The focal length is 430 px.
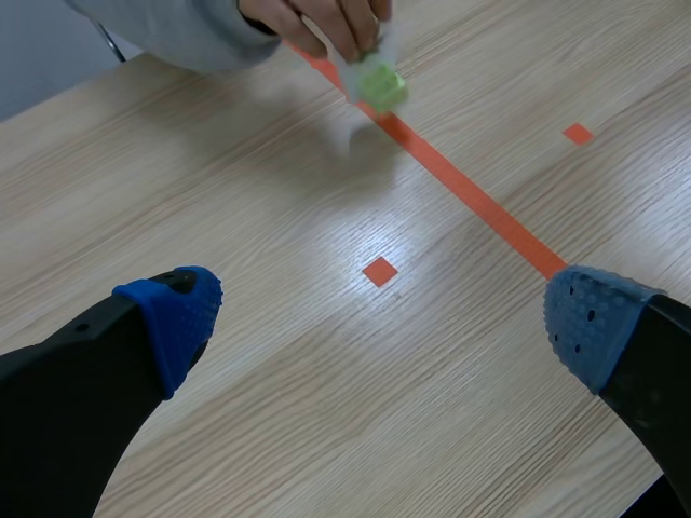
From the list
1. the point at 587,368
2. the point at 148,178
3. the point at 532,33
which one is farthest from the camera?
the point at 532,33

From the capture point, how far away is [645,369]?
0.261 ft

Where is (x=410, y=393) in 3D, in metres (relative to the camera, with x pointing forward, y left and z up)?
(0.281, -0.041, -0.084)

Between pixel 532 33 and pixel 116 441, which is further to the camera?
pixel 532 33

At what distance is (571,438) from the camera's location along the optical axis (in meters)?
0.259

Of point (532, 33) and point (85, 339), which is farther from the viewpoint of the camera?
point (532, 33)

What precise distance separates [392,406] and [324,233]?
5.63 inches

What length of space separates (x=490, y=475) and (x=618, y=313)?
210 mm

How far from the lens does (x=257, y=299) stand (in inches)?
12.71

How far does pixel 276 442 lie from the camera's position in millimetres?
276

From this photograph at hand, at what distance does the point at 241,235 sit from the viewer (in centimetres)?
35.0

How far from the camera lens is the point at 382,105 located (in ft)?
1.169

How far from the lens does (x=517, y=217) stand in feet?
1.091

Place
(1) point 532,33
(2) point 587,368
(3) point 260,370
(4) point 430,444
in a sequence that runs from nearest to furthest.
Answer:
(2) point 587,368, (4) point 430,444, (3) point 260,370, (1) point 532,33

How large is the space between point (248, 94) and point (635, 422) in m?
0.428

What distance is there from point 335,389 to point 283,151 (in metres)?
0.218

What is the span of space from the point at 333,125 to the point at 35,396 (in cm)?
36.8

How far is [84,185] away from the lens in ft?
1.291

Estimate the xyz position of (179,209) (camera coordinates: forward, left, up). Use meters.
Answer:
(0.368, 0.147, 0.050)

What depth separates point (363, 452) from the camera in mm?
268

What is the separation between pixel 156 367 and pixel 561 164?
1.174ft

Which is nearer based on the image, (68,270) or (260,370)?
(260,370)

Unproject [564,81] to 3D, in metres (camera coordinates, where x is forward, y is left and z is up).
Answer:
(0.392, -0.201, 0.174)
